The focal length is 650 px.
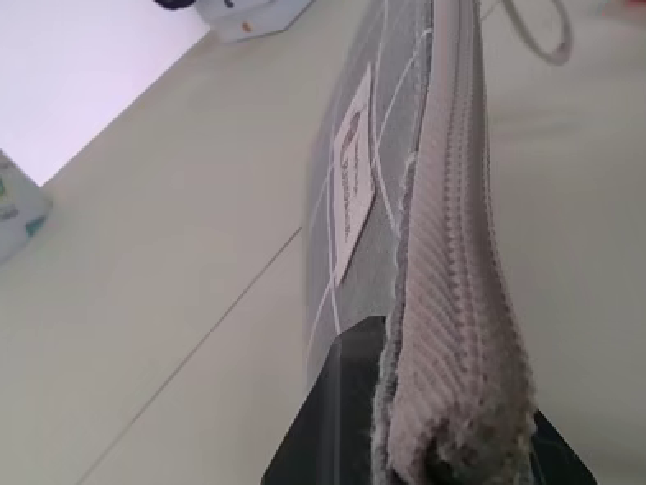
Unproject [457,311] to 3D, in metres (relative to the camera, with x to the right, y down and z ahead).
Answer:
(0.013, 0.007, 0.062)

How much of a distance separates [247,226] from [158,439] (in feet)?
0.436

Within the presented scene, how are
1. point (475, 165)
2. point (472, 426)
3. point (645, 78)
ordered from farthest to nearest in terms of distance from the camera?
point (645, 78) → point (475, 165) → point (472, 426)

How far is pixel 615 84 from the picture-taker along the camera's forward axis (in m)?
0.281

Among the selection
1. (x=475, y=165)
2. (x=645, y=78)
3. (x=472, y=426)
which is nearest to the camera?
(x=472, y=426)

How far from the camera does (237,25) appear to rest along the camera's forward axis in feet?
1.960

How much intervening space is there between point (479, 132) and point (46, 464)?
11.34 inches

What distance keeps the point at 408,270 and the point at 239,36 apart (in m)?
0.583

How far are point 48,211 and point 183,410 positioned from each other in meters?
0.344

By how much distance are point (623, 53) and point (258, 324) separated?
0.674 ft

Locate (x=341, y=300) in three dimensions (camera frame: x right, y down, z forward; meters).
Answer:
(0.004, 0.012, 0.136)

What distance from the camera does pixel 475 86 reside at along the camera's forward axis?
0.312 ft

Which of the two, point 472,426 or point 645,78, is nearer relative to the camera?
point 472,426

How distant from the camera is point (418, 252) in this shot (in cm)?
7.0

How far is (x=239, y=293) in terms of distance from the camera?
321 mm

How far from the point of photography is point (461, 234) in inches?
2.73

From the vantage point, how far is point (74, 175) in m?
0.600

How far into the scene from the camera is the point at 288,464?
0.068 m

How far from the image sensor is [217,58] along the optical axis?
0.622 m

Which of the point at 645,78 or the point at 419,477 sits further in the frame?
the point at 645,78

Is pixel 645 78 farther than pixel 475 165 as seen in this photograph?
Yes

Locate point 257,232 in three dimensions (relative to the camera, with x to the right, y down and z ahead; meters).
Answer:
(-0.035, -0.005, 0.353)
